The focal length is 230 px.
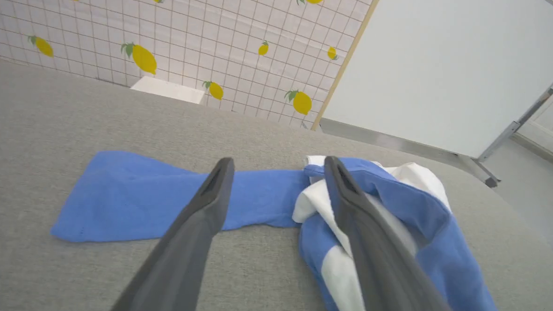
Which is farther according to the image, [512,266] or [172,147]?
[512,266]

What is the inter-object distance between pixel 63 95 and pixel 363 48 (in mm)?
1012

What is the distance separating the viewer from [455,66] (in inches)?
40.89

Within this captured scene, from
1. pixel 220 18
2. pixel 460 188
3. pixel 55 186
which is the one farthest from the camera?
pixel 220 18

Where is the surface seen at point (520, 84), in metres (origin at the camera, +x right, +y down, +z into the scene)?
(1.230, -0.357, 1.112)

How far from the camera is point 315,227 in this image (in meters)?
0.198

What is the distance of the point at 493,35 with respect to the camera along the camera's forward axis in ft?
3.142

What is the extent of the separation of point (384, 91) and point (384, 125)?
0.666ft

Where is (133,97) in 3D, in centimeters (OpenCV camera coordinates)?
(-21.2, -8.6, 32.7)

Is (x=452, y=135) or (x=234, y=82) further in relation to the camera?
(x=452, y=135)

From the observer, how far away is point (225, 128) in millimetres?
330

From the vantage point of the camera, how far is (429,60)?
1.013 meters

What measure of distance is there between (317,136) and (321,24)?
50.3 centimetres

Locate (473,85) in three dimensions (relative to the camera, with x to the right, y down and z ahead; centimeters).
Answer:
(96.8, -34.3, 110.7)

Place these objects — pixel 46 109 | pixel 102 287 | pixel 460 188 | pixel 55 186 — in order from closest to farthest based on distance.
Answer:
pixel 102 287 < pixel 55 186 < pixel 46 109 < pixel 460 188

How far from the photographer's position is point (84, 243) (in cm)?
16.0

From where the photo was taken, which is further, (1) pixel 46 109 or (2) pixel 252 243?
(1) pixel 46 109

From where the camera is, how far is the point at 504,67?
1.053m

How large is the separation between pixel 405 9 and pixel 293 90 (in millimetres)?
550

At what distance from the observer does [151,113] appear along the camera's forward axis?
1.000ft

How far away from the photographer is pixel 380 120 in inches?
47.41

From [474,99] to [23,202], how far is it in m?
1.594

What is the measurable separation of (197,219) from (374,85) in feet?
3.818
